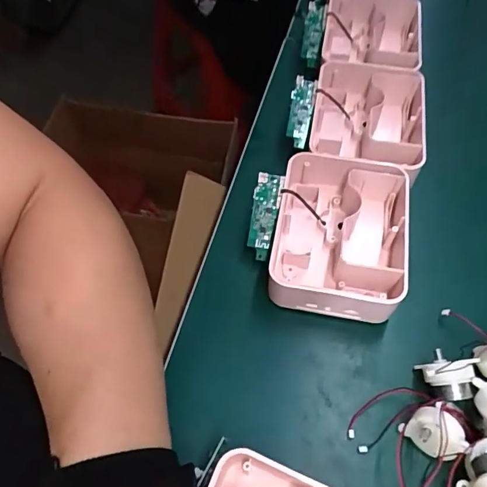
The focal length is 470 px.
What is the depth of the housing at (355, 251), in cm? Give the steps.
Endpoints: (340, 157), (340, 318)
Actual size ~ 12.8 cm
Size in pixels = 318 - 157 = 161 px
Distance = focal length * actual size / size in pixels = 470 * 12.8 / 161 = 37.4 cm
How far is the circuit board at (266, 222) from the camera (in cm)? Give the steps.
Endpoints: (274, 174), (256, 260)
Actual size ~ 7.0 cm
Size in pixels = sqrt((274 - 256)**2 + (260 - 174)**2) = 88 px
Distance = focal length * actual size / size in pixels = 470 * 7.0 / 88 = 37.4 cm
